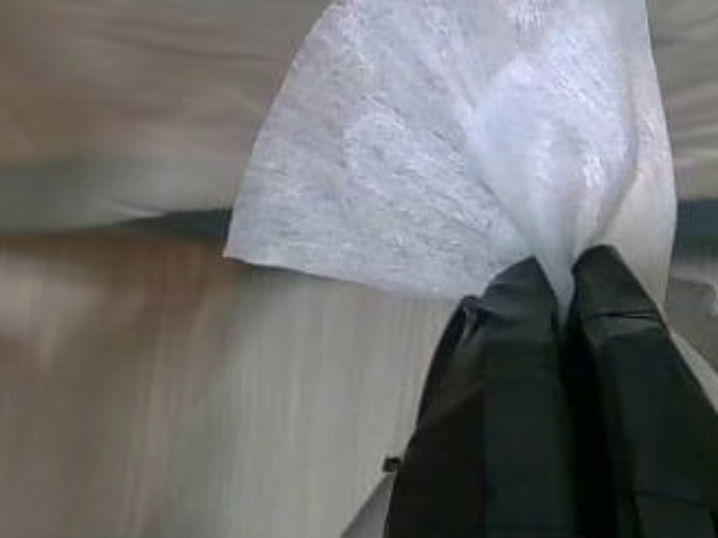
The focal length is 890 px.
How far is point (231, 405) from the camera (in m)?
0.569
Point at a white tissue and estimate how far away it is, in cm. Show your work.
Location: (464, 139)
Edge pixels: (253, 152), (665, 133)
Span in pixels = sqrt((665 - 253)^2 + (152 - 133)^2) = 412 px
Physical span: about 5.7 cm
Distance = focal length * physical span / span in pixels = 890 * 5.7 / 412 = 12.3 cm
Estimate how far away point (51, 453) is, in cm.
58.3
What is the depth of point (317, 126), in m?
0.120
